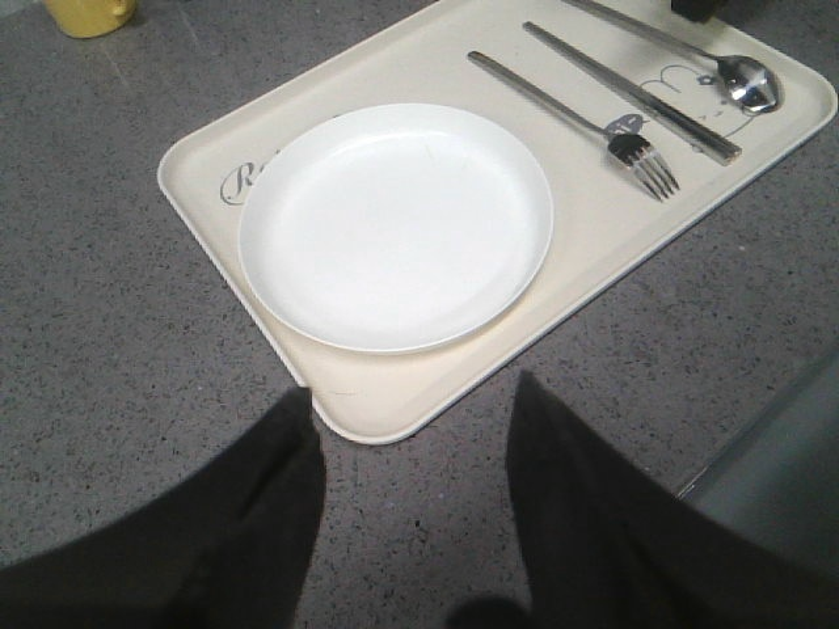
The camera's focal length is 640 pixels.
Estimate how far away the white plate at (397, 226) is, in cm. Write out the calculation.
Actual span ~ 18.2 cm
Edge pixels: (240, 228), (551, 228)
Span in pixels = 551 - 240 = 311 px
Depth = focal length * actual span / span in pixels = 640 * 18.2 / 311 = 37.5 cm
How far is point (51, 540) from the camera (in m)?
0.308
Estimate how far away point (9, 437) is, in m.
0.341
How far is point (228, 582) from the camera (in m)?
0.072
